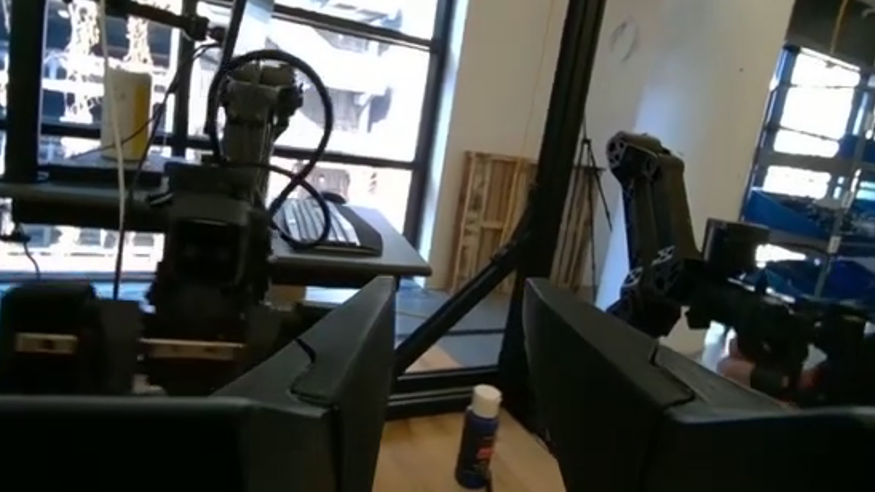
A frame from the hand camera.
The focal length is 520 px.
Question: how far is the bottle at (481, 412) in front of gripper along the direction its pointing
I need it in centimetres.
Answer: 31.3 cm

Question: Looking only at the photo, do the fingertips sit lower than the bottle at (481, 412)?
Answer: no

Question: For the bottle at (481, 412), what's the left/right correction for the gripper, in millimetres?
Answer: 59 mm right

